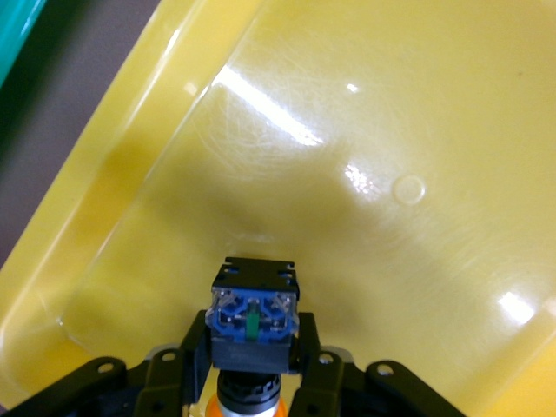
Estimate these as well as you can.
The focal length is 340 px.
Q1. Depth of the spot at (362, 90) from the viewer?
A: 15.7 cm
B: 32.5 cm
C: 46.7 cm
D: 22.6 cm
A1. A

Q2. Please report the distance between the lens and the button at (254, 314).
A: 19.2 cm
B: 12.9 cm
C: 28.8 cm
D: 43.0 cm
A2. B

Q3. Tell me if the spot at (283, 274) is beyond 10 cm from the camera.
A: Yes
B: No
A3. A

